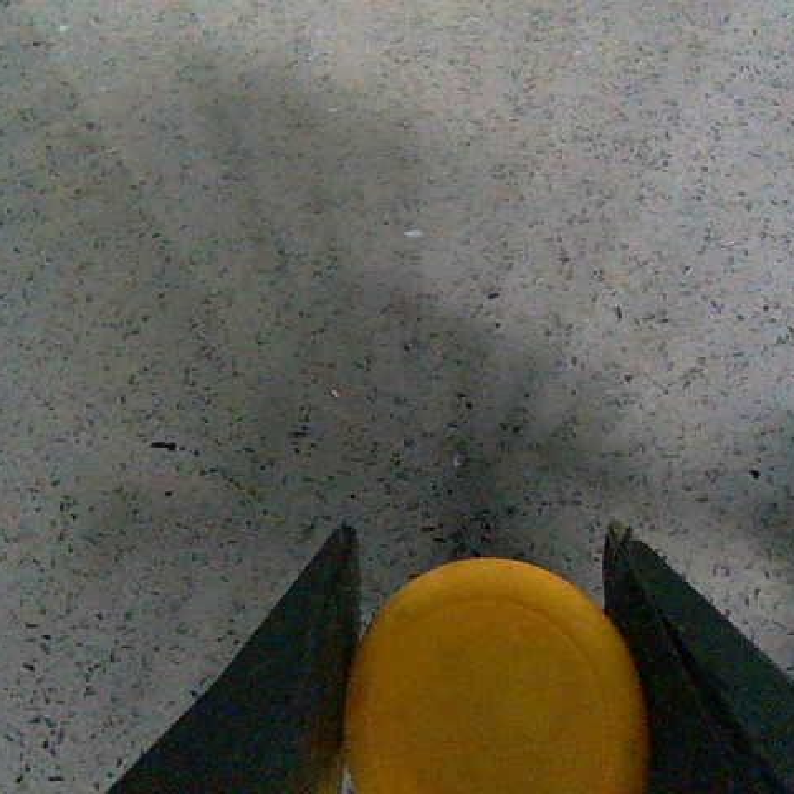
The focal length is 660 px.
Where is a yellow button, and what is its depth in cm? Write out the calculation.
Location: (495, 685)
Opposite edges: (351, 676), (636, 676)
Size in the image = 636 − 351 = 285 px
Physical size ≈ 3.5 cm
Distance from the camera = focal length × physical size / size in the image = 660 × 3.5 / 285 = 8.1 cm
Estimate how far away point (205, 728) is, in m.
0.062
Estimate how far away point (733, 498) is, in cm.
15.9
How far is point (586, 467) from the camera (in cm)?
16.4
